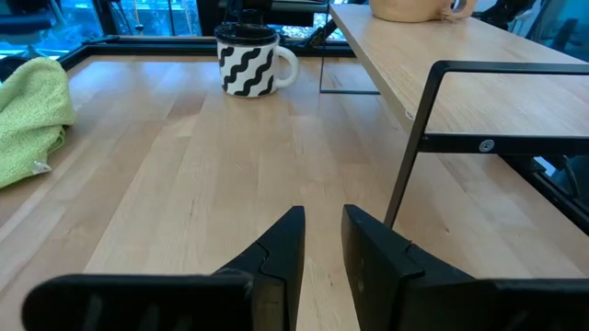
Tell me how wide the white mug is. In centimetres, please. About 13.1 cm.
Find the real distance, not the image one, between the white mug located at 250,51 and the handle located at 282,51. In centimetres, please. About 5.8 cm apart.
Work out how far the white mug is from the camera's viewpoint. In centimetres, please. Maybe 47.2 cm.
